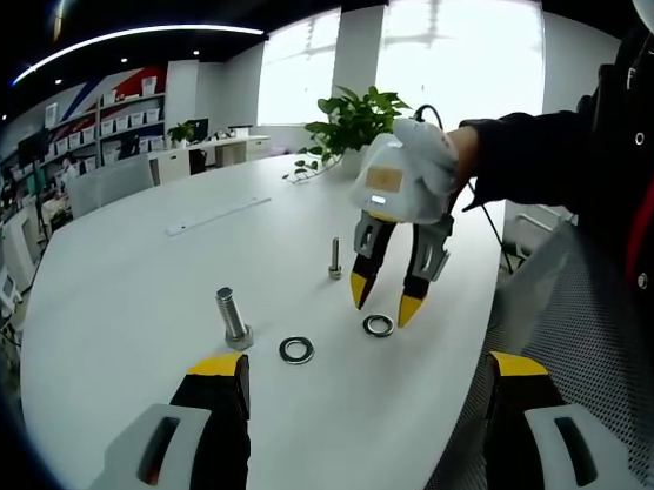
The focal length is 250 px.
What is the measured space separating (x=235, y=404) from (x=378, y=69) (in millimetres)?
3196

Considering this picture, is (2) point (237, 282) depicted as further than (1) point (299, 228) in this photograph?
No

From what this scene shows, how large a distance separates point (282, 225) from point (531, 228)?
4.041 ft

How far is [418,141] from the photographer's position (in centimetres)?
13.8

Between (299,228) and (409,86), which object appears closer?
(299,228)

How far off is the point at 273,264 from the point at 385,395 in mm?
256

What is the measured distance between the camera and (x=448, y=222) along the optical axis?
0.199 m

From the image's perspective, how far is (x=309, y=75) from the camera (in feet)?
10.160

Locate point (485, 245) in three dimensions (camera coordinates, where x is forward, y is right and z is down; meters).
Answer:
(0.462, 0.342, -0.001)

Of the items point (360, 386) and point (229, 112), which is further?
point (229, 112)

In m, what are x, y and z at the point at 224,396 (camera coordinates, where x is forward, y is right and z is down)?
(0.074, -0.040, 0.055)

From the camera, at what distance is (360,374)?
0.215 meters

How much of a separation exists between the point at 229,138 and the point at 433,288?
3782 millimetres

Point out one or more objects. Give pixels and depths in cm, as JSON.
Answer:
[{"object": "small bolt", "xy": [335, 260], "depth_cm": 34.1}]

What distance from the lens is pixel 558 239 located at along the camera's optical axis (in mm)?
224

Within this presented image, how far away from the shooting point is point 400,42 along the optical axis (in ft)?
6.772

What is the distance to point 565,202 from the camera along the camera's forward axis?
0.667 ft

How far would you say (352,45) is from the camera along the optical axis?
2.423 metres
